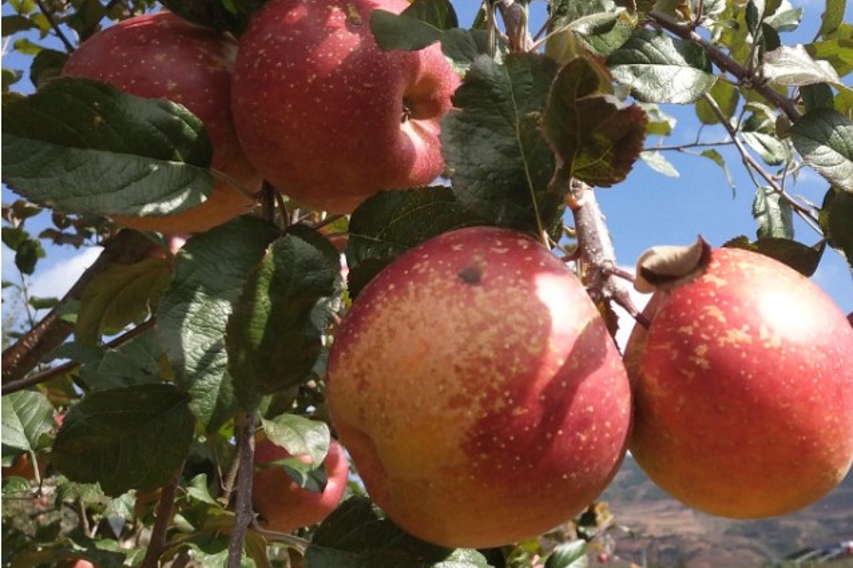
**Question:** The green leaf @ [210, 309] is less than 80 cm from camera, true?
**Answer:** yes

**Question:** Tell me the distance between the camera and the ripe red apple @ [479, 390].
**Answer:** That's 38.5 cm.

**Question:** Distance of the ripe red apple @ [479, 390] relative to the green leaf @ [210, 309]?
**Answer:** Approximately 9.6 cm.

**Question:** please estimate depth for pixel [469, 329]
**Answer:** Close to 39.0 cm.

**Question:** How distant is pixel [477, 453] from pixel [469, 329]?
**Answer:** Best guess: 3.3 cm.

